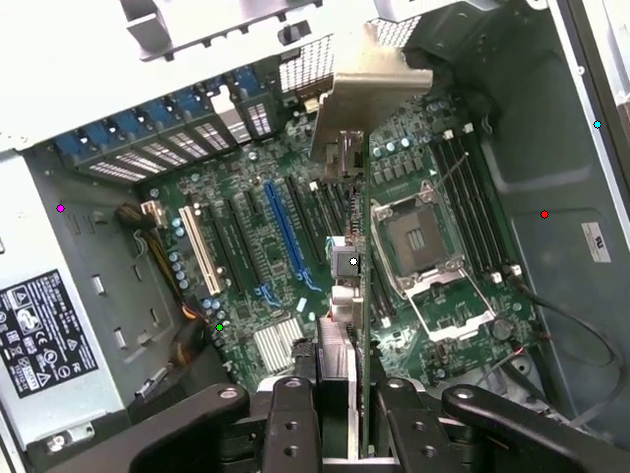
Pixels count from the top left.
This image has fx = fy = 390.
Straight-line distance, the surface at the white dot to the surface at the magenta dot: 0.210 meters.
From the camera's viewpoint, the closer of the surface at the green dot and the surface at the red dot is the surface at the red dot.
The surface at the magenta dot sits 0.244 meters from the camera.
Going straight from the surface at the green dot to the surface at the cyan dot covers 0.338 meters.
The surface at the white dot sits 0.131 meters from the camera.
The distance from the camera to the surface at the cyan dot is 0.232 meters.
